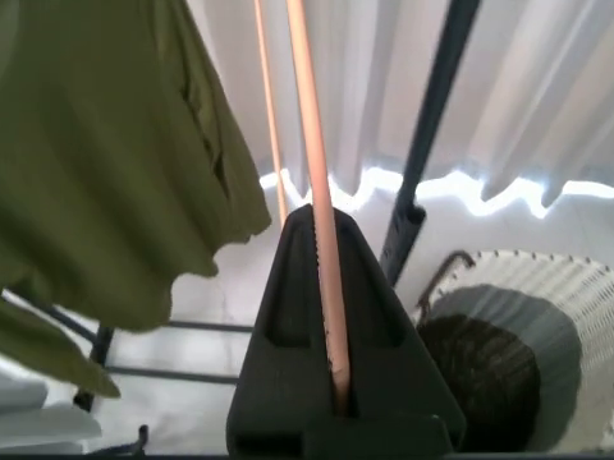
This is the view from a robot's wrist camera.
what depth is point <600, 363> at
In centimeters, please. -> That's 73.4 cm.
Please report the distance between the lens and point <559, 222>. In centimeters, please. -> Roughly 129.7 cm.
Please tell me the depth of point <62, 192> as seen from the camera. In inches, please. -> 18.3 in from the camera.
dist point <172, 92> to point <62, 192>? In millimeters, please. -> About 178 mm apart.
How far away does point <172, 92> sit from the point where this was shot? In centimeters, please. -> Somewhere near 50.8 cm.
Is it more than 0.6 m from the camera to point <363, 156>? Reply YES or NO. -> YES
